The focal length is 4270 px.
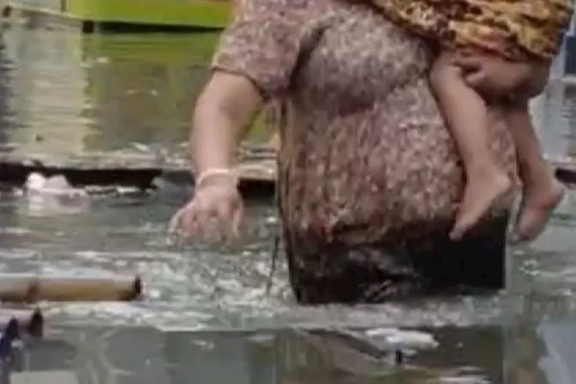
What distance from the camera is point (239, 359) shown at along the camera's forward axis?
8.88 metres

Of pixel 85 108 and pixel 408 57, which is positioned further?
pixel 85 108

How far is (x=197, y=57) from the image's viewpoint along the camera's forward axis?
95.6 ft

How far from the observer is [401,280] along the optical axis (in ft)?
33.0

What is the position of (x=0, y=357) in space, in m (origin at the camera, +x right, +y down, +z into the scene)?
(-0.58, 0.33, 8.65)

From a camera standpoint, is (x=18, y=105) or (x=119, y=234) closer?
(x=119, y=234)

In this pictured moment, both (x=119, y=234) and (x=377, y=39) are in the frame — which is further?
(x=119, y=234)

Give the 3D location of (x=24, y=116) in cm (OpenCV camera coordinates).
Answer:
(-121, -35, 1961)

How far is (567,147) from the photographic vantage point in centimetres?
1793

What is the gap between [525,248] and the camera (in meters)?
12.1

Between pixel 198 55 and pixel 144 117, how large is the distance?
9.78 m

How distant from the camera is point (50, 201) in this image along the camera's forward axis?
45.9ft

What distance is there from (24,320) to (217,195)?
53 centimetres

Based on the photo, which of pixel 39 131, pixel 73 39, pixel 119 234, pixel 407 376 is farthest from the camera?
pixel 73 39

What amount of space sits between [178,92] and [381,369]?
14.3m

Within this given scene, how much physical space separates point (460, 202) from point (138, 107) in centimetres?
1097

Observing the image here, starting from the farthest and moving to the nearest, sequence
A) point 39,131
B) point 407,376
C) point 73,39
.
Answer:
point 73,39
point 39,131
point 407,376

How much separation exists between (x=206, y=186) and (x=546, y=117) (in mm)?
12025

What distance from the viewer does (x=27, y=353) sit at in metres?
8.79

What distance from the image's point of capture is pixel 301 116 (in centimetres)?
994

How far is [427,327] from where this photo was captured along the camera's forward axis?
947 cm

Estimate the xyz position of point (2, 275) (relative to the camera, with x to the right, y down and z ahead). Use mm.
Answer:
(-704, 206, 10541)

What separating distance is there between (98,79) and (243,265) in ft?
42.3
